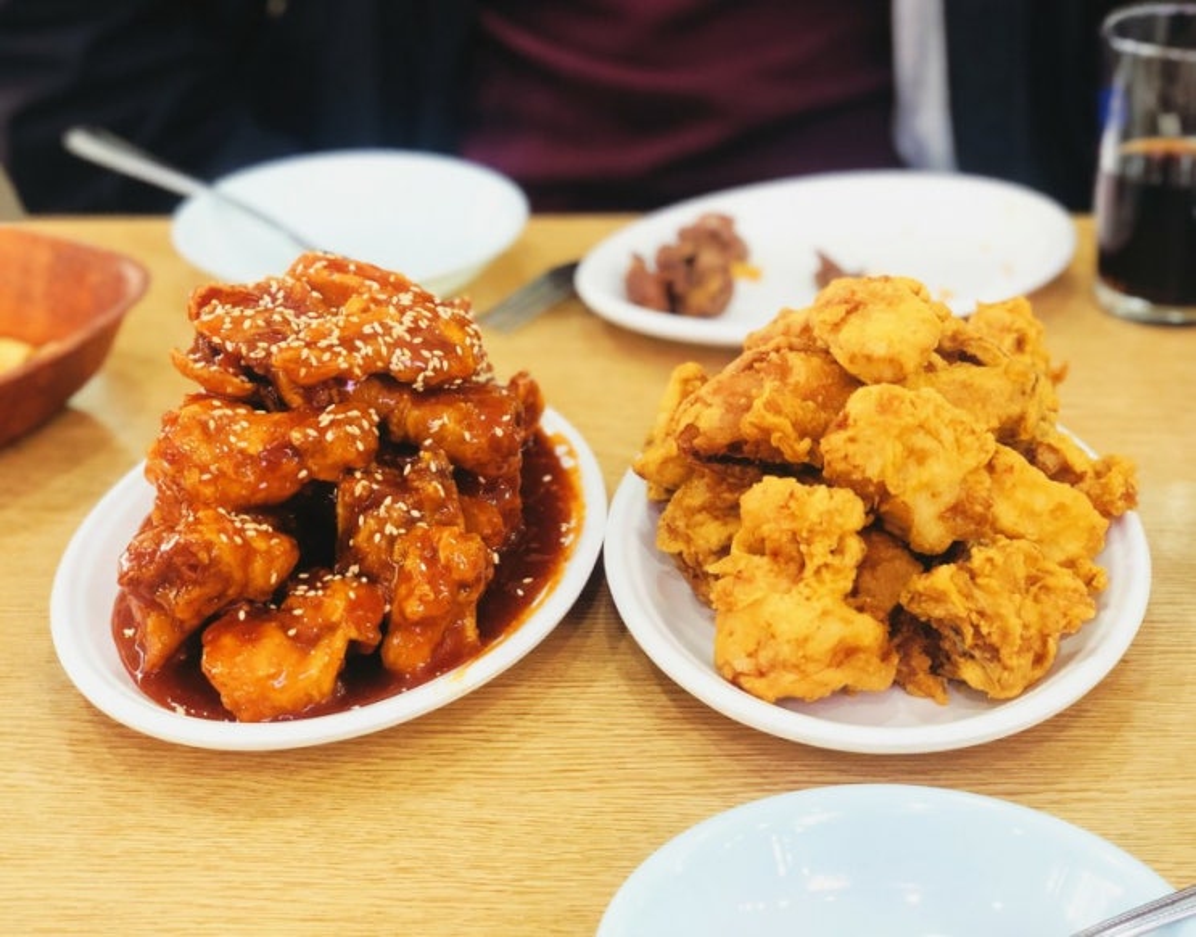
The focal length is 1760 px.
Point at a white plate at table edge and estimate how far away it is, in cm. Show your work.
Position in the image: (161, 723)
Endpoints: (55, 651), (581, 588)
Apparent size = √((581 − 55)² + (651 − 588)²) = 530 px
Physical size ≈ 20.6 cm
Distance = focal length × physical size ÷ apparent size = 1760 × 20.6 ÷ 530 = 68.4 cm
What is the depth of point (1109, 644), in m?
0.650
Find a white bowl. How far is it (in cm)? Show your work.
Position in the image: (359, 214)
Endpoints: (176, 221), (527, 211)
Apparent size = √((527 − 176)² + (221 − 211)²) = 351 px
Physical size ≈ 21.8 cm
Distance = focal length × physical size ÷ apparent size = 1760 × 21.8 ÷ 351 = 109.3 cm
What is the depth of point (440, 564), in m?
0.666
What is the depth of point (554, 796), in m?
0.654
